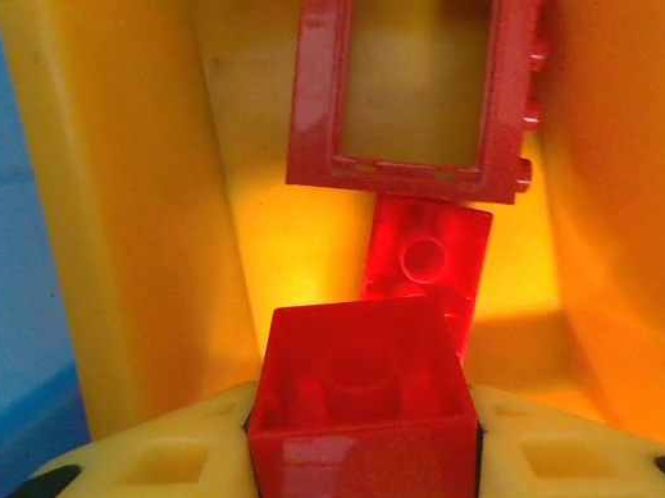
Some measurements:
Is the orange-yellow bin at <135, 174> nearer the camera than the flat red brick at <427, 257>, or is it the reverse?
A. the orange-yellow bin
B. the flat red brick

A

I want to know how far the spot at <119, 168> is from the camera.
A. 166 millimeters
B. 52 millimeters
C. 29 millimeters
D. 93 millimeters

D

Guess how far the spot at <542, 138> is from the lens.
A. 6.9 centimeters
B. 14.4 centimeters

B

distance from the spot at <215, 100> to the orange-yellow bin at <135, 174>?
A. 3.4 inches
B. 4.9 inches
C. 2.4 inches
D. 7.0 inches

C

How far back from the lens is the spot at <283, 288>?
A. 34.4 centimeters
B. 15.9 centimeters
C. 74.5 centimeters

B

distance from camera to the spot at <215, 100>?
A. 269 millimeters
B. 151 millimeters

B

